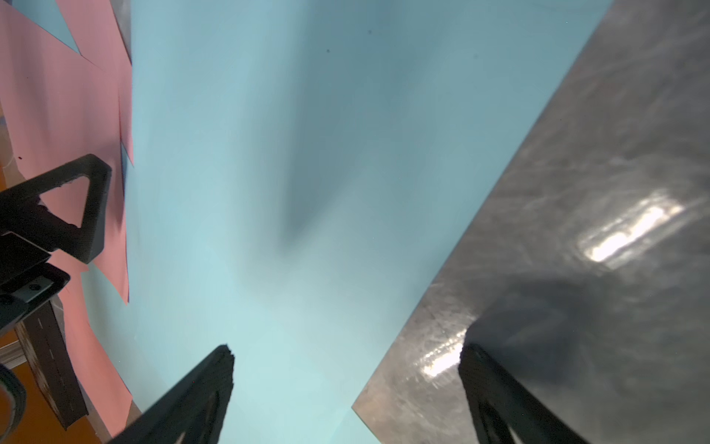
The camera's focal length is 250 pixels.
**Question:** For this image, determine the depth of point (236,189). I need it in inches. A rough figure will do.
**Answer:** ~6 inches

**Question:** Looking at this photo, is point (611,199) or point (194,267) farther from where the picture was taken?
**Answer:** point (194,267)

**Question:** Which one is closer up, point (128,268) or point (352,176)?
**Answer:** point (352,176)

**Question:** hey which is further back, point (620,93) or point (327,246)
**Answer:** point (327,246)

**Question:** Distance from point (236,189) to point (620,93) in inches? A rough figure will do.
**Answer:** ~6 inches

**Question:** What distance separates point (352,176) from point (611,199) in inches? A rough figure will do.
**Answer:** ~3 inches

